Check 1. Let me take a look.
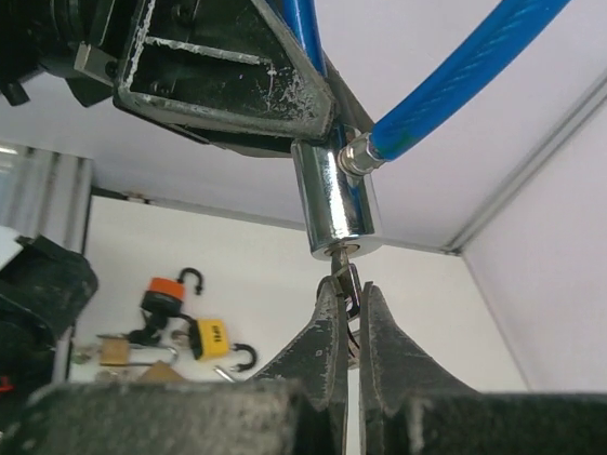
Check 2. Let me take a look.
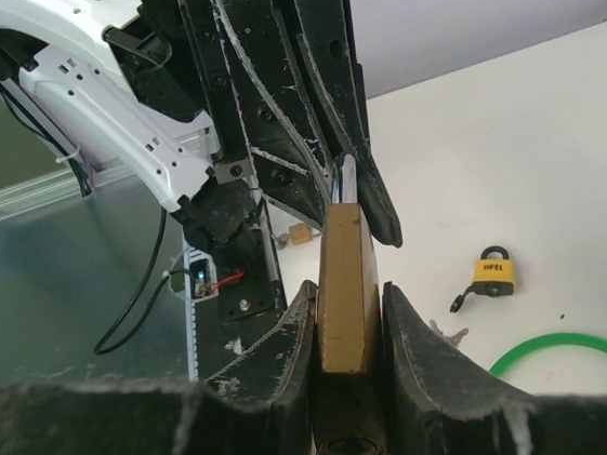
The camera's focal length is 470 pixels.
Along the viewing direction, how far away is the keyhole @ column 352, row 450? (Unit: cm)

It's about 10.3 cm away.

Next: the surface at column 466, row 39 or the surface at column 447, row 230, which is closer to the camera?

The surface at column 447, row 230, it seems.

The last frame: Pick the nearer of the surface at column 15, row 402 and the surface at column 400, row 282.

That's the surface at column 15, row 402.

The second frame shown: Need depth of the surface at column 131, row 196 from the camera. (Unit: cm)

Roughly 81.1 cm from the viewpoint.

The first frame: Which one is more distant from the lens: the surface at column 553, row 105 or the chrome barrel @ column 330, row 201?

It's the surface at column 553, row 105.

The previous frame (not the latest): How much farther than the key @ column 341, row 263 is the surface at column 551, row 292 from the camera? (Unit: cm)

64.8 cm more distance.

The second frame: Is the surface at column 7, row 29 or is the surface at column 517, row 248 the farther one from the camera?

The surface at column 517, row 248, it's more distant.

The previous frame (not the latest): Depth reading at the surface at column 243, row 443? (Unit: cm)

Maybe 3.2 cm.

